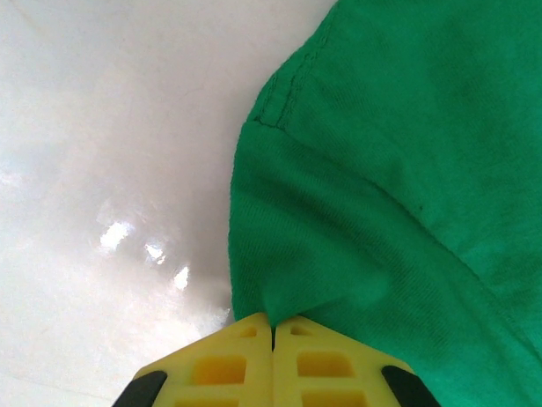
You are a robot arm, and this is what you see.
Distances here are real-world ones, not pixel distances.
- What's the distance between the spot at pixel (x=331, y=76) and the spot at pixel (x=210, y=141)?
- 3.7 cm
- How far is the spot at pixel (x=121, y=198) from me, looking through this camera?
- 10.1 cm
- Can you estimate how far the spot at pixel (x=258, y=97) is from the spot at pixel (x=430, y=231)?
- 6.5 cm
